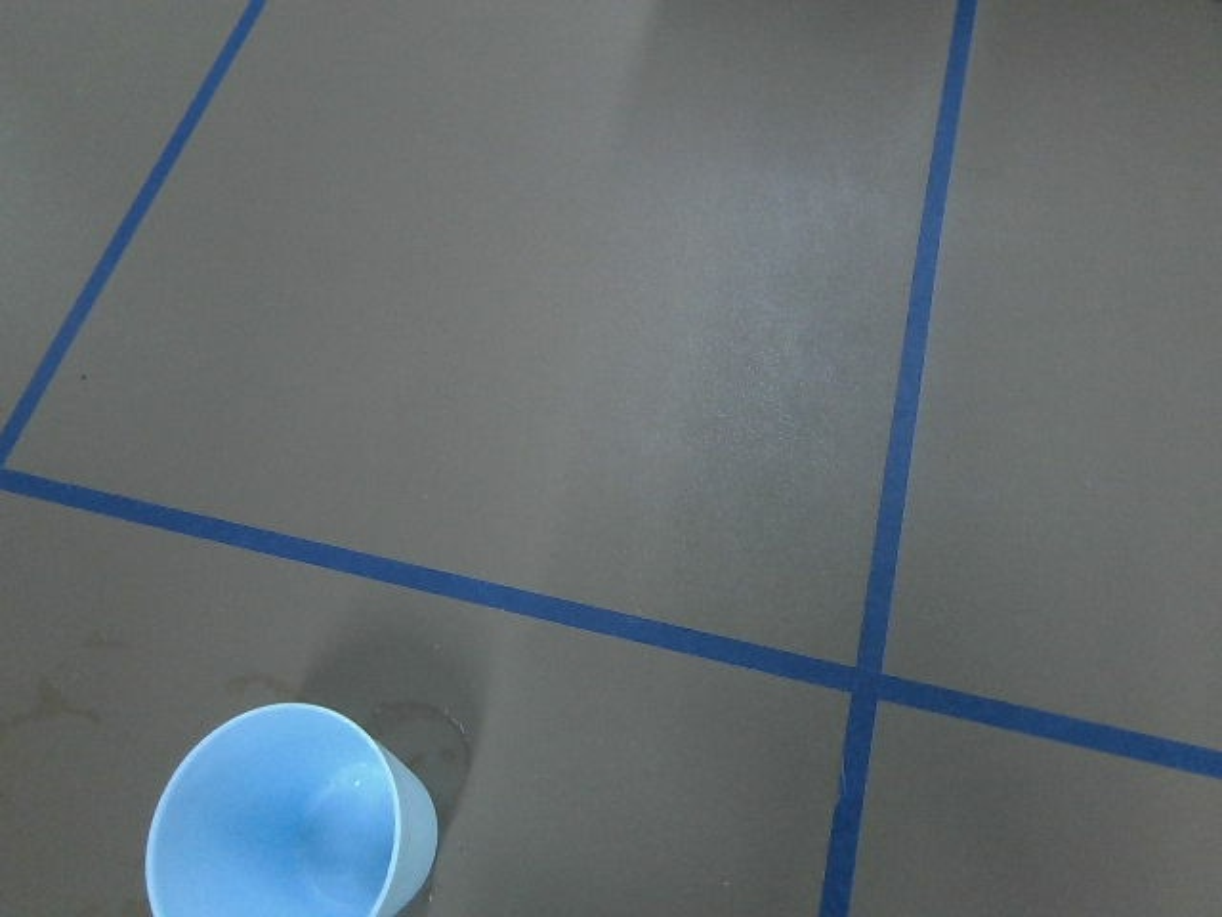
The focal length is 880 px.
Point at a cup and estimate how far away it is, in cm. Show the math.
Location: (287, 816)
Edge pixels: (157, 810), (432, 810)
Apparent size = 432 - 157 = 275 px
Actual size ≈ 9.1 cm
Depth = focal length · actual size / apparent size = 880 · 9.1 / 275 = 29.1 cm
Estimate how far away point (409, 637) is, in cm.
36.0
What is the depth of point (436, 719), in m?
0.347
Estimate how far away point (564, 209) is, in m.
0.438
